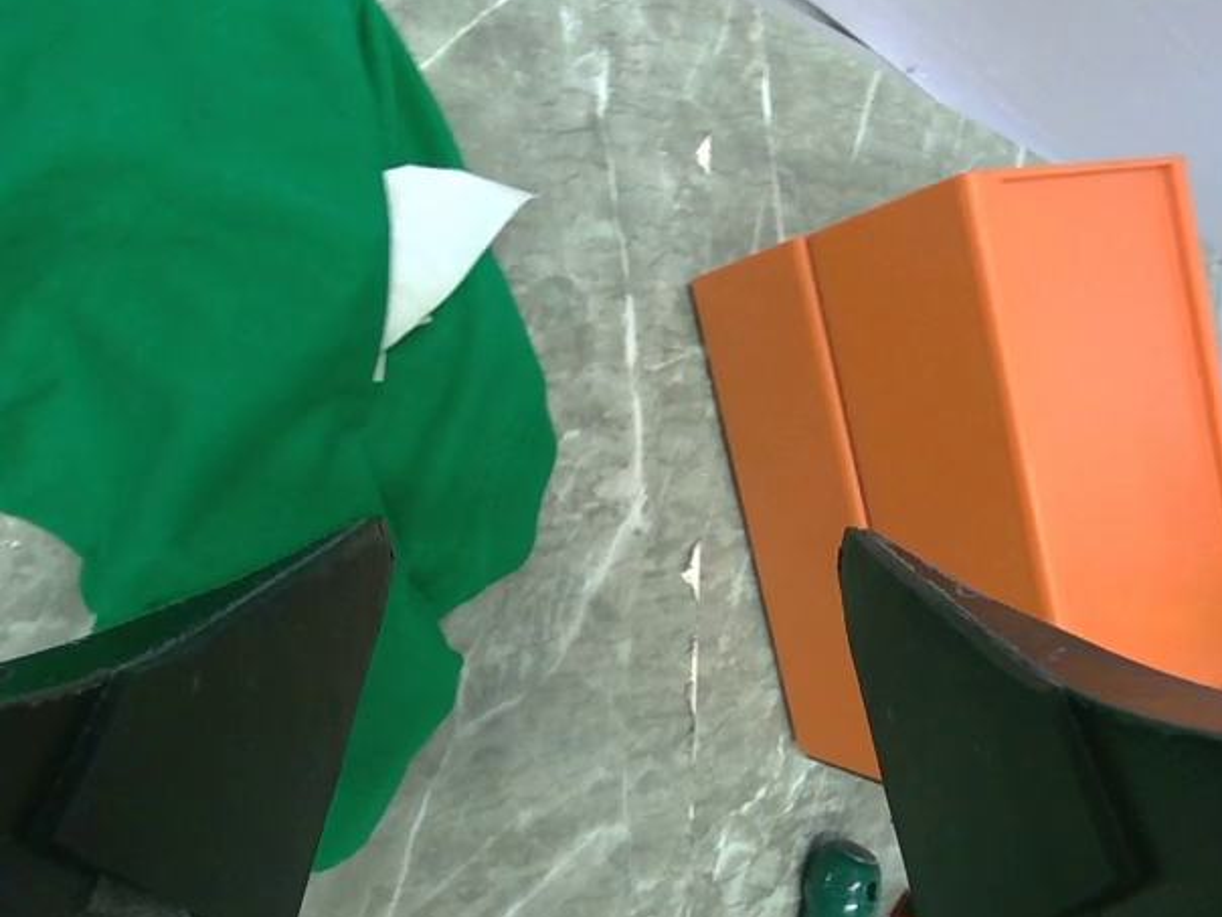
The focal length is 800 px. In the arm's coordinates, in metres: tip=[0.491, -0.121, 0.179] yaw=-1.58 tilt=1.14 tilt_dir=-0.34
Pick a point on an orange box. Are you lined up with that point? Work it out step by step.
Orange box: at (996, 337)
Where the gripper would land, going straight down: (369, 551)
Error right in the image ≈ 0.147 m
Error up in the image ≈ 0.068 m
Image right, in the arm's axes = (cos(yaw), sin(yaw)) = (cos(-1.58), sin(-1.58)) = (-0.009, -1.000)
Image up, in the arm's axes = (-sin(yaw), cos(yaw)) = (1.000, -0.009)
Move = error right · image right + error up · image up = 0.147 · (-0.009, -1.000) + 0.068 · (1.000, -0.009) = (0.067, -0.148) m
New position = tip + move = (0.491, -0.121) + (0.067, -0.148) = (0.558, -0.269) m
Length of the move = √(0.067² + (-0.148)²) = 0.162 m
Lined up (within 0.02 m)? 0.162 ≥ 0.02, so no
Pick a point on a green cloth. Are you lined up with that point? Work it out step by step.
Green cloth: at (209, 114)
Where the gripper would land, going straight down: (369, 551)
Error right in the image ≈ -0.067 m
Error up in the image ≈ 0.110 m
Image right, in the arm's axes = (cos(yaw), sin(yaw)) = (cos(-1.58), sin(-1.58)) = (-0.009, -1.000)
Image up, in the arm's axes = (-sin(yaw), cos(yaw)) = (1.000, -0.009)
Move = error right · image right + error up · image up = -0.067 · (-0.009, -1.000) + 0.110 · (1.000, -0.009) = (0.111, 0.066) m
New position = tip + move = (0.491, -0.121) + (0.111, 0.066) = (0.602, -0.055) m
Length of the move = √(0.111² + 0.066²) = 0.129 m
Lined up (within 0.02 m)? 0.129 ≥ 0.02, so no
